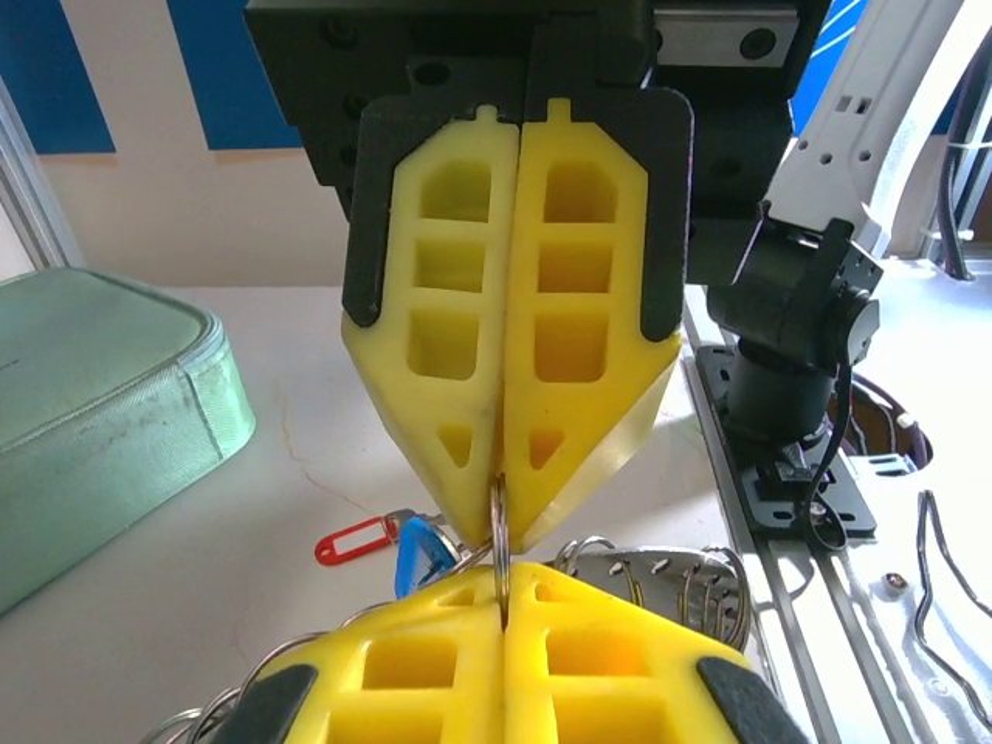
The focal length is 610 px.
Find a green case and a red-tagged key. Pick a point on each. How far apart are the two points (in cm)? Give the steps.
Green case: at (126, 403), depth ≈ 35.1 cm
Red-tagged key: at (343, 546), depth ≈ 35.5 cm
Offset in the image plane ≈ 15.1 cm
Depth offset = 35.5 - 35.1 = 0.4 cm
Straight-line distance = √(offset in the image plane² + depth offset²) = √(15.1² + 0.4²) = 15.1 cm
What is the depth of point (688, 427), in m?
0.431
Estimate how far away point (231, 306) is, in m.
0.624
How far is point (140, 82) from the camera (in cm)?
64.3
